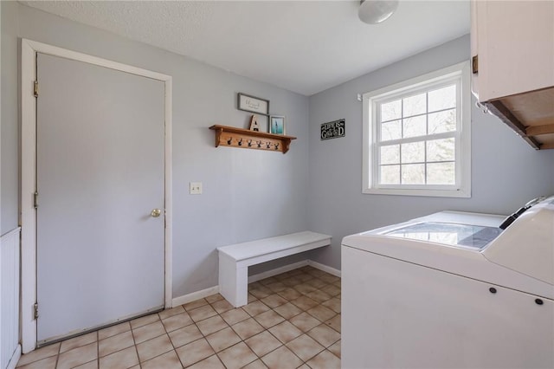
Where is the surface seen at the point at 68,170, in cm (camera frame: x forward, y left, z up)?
(175, 156, 11)

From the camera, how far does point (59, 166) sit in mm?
1711

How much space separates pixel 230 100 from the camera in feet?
8.47

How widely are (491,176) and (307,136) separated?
206 cm

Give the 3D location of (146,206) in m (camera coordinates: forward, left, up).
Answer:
(2.07, 1.16, -0.20)

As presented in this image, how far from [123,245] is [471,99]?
10.3 ft

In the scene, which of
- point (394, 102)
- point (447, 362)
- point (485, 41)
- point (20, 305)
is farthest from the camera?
point (394, 102)

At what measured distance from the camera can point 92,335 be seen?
1792mm

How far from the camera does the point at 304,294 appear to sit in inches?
97.1

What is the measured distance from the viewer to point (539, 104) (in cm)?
74

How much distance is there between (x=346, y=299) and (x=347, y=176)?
6.09ft

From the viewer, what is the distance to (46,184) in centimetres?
167

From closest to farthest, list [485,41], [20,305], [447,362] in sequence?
[485,41], [447,362], [20,305]

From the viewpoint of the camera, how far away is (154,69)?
6.92ft

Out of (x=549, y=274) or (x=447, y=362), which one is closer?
(x=549, y=274)

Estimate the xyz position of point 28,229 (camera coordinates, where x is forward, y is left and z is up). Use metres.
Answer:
(1.60, 1.72, -0.31)

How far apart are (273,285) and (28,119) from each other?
8.49 ft

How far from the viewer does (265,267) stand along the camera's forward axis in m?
2.90

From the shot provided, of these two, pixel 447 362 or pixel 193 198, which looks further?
pixel 193 198

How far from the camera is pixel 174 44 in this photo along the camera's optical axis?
208 cm

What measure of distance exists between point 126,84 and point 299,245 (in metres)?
2.30

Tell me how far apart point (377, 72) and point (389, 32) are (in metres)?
0.66

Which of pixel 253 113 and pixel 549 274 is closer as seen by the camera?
pixel 549 274
